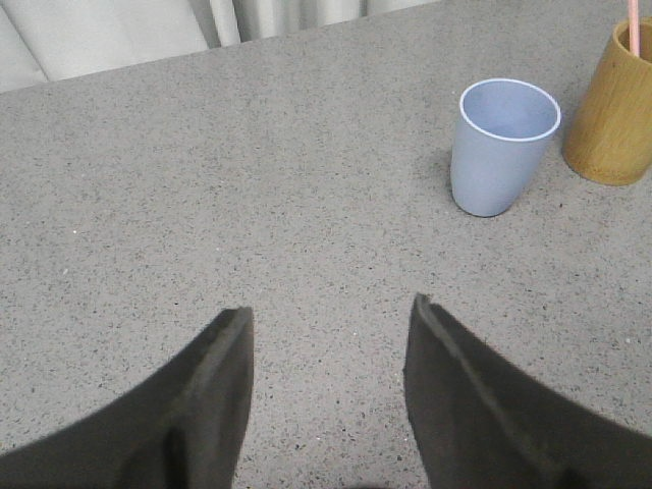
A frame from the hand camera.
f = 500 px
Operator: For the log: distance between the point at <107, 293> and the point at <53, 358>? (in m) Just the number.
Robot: 0.062
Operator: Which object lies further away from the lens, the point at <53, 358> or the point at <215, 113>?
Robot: point at <215, 113>
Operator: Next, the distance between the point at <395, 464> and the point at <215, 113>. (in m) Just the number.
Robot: 0.408
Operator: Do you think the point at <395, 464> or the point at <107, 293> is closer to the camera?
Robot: point at <395, 464>
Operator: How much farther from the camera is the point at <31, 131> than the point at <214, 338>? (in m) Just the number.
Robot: 0.455
